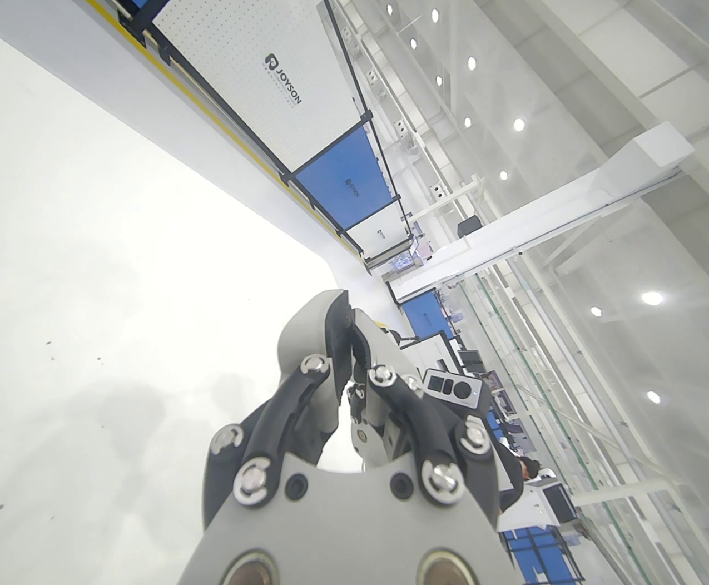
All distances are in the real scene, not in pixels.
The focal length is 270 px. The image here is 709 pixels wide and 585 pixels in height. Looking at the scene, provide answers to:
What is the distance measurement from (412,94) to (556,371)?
5968mm

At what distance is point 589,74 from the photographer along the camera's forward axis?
8.212ft

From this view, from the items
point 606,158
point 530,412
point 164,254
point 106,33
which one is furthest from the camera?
point 530,412

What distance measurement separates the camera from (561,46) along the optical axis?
2.64m

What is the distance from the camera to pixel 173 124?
132.6 centimetres

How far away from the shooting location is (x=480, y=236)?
3.21 metres

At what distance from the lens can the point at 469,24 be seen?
3.59m

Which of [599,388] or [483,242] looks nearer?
[483,242]

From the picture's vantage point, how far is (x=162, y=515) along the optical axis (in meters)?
0.17

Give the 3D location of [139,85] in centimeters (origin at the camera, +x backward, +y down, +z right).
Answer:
(-122.8, -99.2, -103.7)

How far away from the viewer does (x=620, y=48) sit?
78.20 inches

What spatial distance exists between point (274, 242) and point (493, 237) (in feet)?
10.67

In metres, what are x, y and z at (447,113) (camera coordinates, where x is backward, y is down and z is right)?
(-4.989, -3.376, 1.767)

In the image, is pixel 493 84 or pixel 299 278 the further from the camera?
pixel 493 84

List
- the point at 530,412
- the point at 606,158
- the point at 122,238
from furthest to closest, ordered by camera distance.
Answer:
the point at 530,412
the point at 606,158
the point at 122,238

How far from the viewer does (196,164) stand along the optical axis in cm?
135.2

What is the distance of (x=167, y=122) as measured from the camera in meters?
1.30

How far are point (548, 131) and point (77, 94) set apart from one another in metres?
4.31

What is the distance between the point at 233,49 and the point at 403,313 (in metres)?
3.68

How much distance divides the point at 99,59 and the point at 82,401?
1.69m

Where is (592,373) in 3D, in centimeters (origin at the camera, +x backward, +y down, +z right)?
(-387.4, 128.3, 375.9)

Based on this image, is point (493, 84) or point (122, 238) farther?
point (493, 84)

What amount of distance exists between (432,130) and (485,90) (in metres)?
1.39
